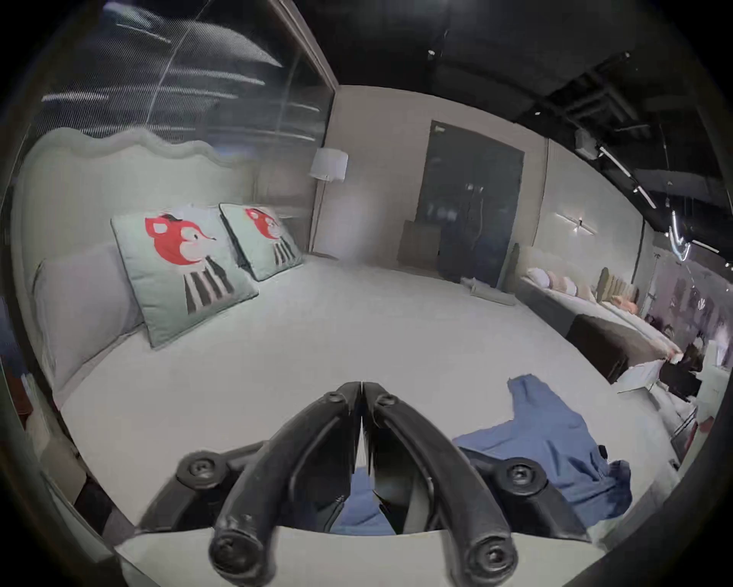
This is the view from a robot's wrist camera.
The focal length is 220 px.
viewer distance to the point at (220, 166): 91.9 centimeters
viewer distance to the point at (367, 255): 296.3 centimeters
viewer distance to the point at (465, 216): 265.8 centimeters
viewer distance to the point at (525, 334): 77.2 centimeters
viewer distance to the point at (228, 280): 58.2 centimeters
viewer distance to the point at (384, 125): 235.0 centimeters
